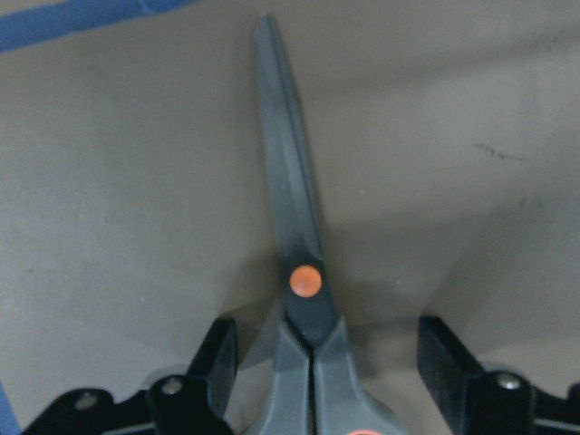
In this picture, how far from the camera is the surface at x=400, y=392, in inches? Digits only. 6.4
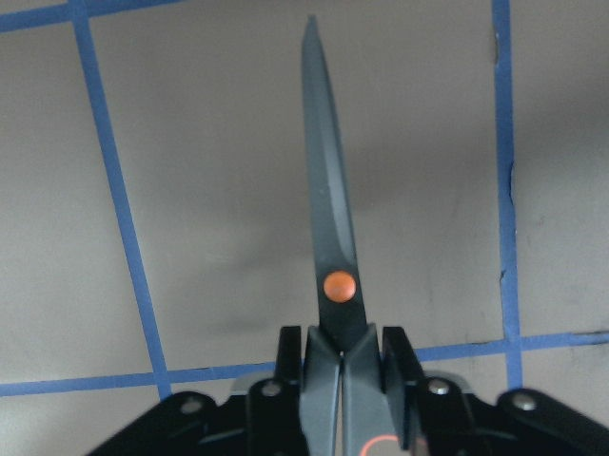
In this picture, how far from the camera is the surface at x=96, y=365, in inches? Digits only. 12.4
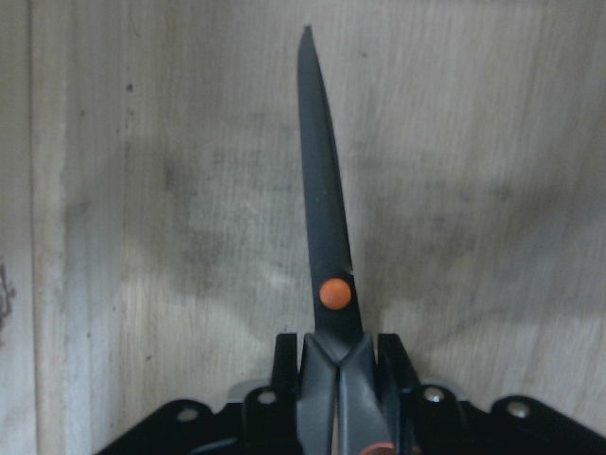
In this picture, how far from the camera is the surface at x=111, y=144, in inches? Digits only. 5.5
